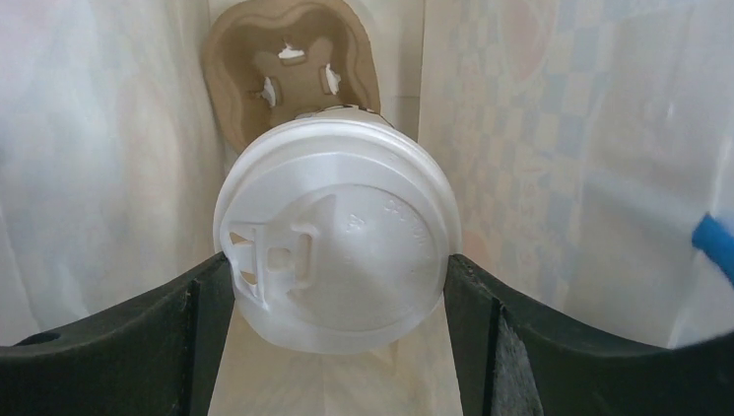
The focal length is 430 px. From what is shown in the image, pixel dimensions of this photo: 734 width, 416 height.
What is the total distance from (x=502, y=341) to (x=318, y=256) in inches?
2.73

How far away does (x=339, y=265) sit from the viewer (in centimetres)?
14.2

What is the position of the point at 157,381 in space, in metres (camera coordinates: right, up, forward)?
(-0.044, -0.036, 0.088)

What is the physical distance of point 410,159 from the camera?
135mm

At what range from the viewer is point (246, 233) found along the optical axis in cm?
13.4

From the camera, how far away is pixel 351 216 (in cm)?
13.6

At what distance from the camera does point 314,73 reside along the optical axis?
31.3 centimetres

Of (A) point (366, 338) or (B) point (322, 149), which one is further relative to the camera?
(A) point (366, 338)

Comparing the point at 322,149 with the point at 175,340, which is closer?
the point at 175,340

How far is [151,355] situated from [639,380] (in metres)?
0.08

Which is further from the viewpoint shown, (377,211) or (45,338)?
(377,211)

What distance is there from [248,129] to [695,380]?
28.3 cm

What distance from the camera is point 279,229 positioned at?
0.14m

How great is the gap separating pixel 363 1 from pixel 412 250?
0.746 ft

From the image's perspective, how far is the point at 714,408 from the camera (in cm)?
4.1

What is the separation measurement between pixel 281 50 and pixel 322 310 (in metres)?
0.22

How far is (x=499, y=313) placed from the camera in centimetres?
9.2

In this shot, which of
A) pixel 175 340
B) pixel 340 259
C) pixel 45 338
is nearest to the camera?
pixel 45 338

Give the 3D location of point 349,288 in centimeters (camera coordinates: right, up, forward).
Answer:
(-0.6, -2.7, 14.6)

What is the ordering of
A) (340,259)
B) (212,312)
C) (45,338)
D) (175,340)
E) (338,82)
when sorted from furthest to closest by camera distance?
(338,82) > (340,259) > (212,312) > (175,340) > (45,338)

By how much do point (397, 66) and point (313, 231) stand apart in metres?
0.21

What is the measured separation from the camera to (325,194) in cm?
13.2

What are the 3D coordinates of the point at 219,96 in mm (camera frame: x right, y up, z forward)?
(-97, 73, 277)
